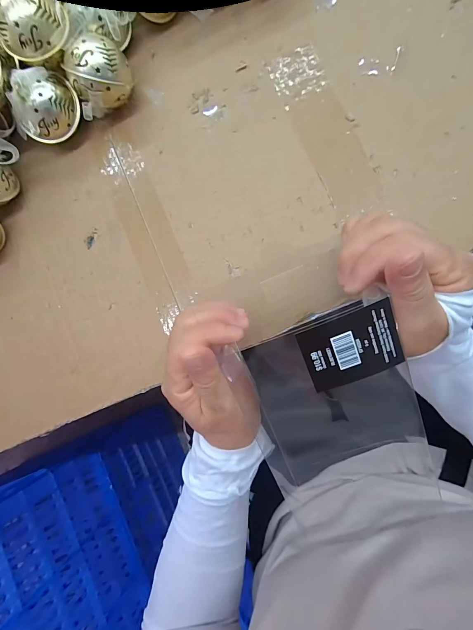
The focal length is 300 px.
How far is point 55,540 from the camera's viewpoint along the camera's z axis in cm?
52.0

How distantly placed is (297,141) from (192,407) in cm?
24.7

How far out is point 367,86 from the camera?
264mm

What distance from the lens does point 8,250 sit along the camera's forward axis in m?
0.32

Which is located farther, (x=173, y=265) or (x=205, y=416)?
(x=173, y=265)

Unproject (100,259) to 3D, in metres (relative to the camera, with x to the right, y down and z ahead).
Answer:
(-0.136, -0.055, 0.300)

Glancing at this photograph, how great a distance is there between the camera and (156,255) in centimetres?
29.0

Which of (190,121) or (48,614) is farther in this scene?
(48,614)

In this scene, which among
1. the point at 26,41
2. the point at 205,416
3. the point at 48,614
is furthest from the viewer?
the point at 48,614

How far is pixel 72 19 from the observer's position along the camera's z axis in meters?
0.26

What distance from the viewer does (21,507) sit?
1.608ft

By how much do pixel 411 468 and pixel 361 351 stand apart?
19.1cm

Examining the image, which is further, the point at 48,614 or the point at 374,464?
the point at 48,614

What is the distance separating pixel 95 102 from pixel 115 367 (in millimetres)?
246

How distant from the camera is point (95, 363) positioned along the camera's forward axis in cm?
29.4

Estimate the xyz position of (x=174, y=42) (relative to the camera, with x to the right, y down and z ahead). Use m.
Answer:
(-0.061, -0.271, 0.296)

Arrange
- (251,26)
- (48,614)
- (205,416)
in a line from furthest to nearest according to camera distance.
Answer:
(48,614) > (251,26) > (205,416)

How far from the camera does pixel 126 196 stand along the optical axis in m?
0.30

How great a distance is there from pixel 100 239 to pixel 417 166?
0.30m

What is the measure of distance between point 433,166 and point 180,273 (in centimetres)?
23.7

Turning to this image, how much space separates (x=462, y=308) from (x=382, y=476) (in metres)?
0.20

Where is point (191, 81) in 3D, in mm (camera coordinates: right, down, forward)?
(-44, -228, 292)

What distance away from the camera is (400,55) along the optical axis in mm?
261
